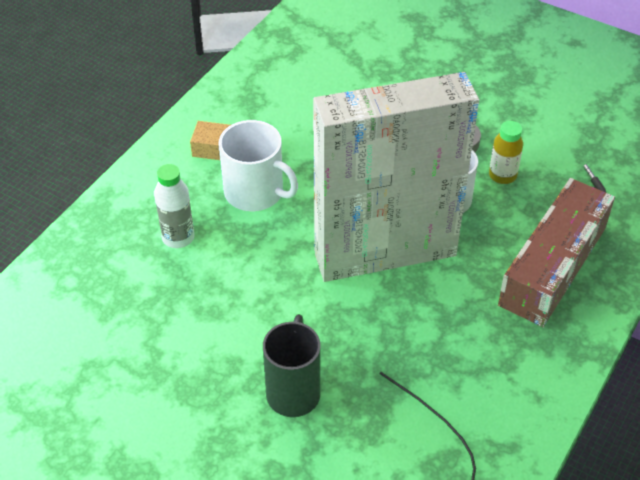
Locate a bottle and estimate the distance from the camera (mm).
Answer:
(173, 208), 1460 mm

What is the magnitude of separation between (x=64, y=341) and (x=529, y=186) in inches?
27.75

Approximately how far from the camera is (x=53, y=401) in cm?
135.9

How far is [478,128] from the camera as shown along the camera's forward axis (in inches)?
65.11

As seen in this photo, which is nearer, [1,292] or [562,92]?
[1,292]

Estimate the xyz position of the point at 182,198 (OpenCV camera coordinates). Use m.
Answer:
(-0.186, -0.056, 1.458)

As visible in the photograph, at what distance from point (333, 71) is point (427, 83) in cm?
48.2

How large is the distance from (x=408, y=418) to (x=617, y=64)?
774mm

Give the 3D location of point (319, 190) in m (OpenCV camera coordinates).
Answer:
(-0.001, -0.063, 1.376)

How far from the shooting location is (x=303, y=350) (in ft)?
4.41

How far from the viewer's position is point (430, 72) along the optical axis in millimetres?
1768

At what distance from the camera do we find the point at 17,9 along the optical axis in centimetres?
310.3

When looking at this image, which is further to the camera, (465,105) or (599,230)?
(599,230)

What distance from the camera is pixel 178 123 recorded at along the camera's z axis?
66.53 inches

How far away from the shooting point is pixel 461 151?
135.1 centimetres

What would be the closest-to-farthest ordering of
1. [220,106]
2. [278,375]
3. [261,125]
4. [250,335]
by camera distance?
[278,375], [250,335], [261,125], [220,106]

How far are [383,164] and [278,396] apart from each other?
0.31m

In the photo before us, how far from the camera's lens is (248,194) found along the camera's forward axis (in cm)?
154.2
